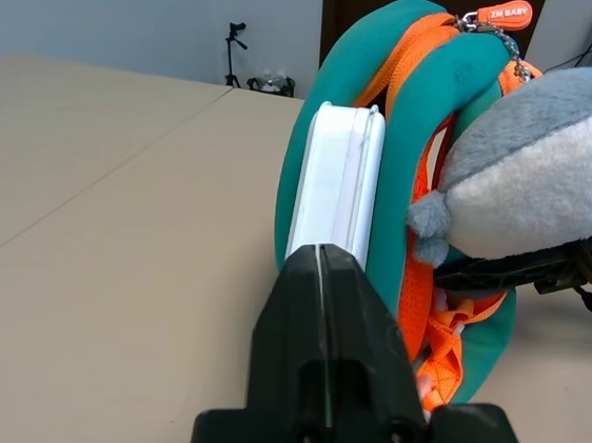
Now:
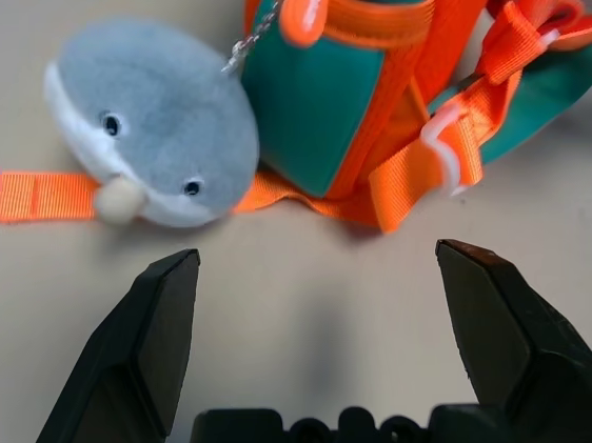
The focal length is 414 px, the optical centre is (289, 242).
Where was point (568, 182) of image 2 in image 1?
[532, 366]
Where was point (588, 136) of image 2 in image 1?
[540, 317]
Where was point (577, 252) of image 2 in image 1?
[554, 431]
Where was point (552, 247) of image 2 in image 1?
[531, 432]
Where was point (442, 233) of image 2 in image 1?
hidden
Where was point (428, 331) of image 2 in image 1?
out of view
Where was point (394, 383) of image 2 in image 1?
out of view
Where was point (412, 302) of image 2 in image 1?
out of view
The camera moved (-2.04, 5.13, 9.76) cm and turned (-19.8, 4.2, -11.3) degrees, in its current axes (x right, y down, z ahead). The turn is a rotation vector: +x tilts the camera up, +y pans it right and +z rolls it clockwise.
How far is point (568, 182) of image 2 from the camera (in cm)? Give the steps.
In image 1: (532, 366)
Lens distortion: small
With the camera's turn undone = (532, 366) rotated by (19.8, -4.2, 11.3) degrees = (468, 256)
Disparity in x = 468 − 568 = -100 px
Pixels from centre = 468 − 289 = 179 px
Depth = (focal length × move right − pixels from centre × move ahead) / disparity = (414 × (-2.04) − 179 × 9.76) / (-100) = (-844.56 − 1747.04) / (-100) = -2591.6 / (-100) = 25.9 cm
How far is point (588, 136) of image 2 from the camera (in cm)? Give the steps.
In image 1: (540, 317)
Lens distortion: small
With the camera's turn undone = (540, 317) rotated by (19.8, -4.2, 11.3) degrees = (491, 216)
Disparity in x = 491 − 588 = -97 px
Pixels from centre = 491 − 289 = 202 px
Depth = (focal length × move right − pixels from centre × move ahead) / disparity = (414 × (-2.04) − 202 × 9.76) / (-97) = (-844.56 − 1971.52) / (-97) = -2816.08 / (-97) = 29.0 cm
